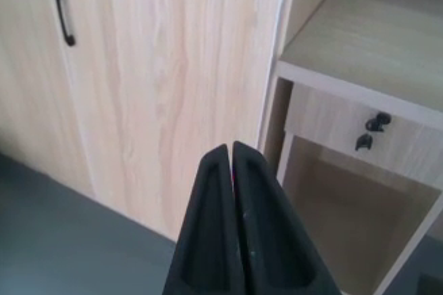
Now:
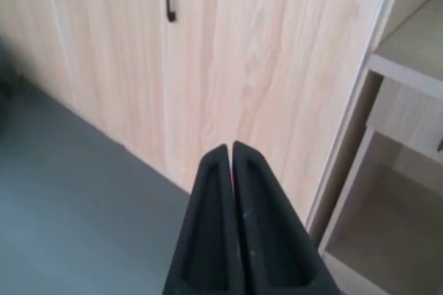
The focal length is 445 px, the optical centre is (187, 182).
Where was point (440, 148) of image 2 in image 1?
[358, 146]
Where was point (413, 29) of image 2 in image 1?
[315, 29]
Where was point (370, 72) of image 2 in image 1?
[280, 79]
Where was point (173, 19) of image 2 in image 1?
[72, 43]
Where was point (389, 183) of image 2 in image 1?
[318, 174]
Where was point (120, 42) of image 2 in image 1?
[22, 71]
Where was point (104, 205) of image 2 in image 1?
[35, 242]
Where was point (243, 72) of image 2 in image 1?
[154, 90]
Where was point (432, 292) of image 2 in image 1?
[373, 278]
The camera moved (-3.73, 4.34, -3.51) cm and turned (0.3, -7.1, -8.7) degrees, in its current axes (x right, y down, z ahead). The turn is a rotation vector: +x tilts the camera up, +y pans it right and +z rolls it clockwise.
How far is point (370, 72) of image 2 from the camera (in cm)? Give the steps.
Same point in image 1: (280, 79)
Lens distortion: small
Corrected for the turn = (280, 79) rotated by (-0.3, 7.1, 8.7) degrees = (354, 98)
Disparity in y = 98 - 72 = 26 px
Pixels from centre = 98 - 182 = -84 px
Depth = (focal length × move down - pixels from centre × move ahead) / disparity = (445 × 4.34 - (-84) × (-3.51)) / 26 = (1931.3 - 294.84) / 26 = 1636.46 / 26 = 62.9 cm
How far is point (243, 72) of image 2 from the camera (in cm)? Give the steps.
Same point in image 1: (154, 90)
Lens distortion: small
Corrected for the turn = (154, 90) rotated by (-0.3, 7.1, 8.7) degrees = (223, 93)
Disparity in y = 93 - 72 = 21 px
Pixels from centre = 93 - 182 = -89 px
Depth = (focal length × move down - pixels from centre × move ahead) / disparity = (445 × 4.34 - (-89) × (-3.51)) / 21 = (1931.3 - 312.39) / 21 = 1618.91 / 21 = 77.1 cm
